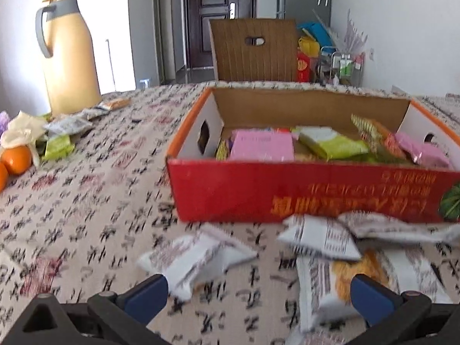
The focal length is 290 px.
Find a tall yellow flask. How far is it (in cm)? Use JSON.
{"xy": [64, 38], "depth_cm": 43.7}
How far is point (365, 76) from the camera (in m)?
1.841
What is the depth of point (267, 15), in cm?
380.6
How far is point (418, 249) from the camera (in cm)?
21.7
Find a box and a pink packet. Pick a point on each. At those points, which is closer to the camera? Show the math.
Box: at (211, 189), depth ≈ 23.6 cm
Pink packet: at (251, 144), depth ≈ 27.8 cm
Comparison: 23.6 < 27.8
Answer: box
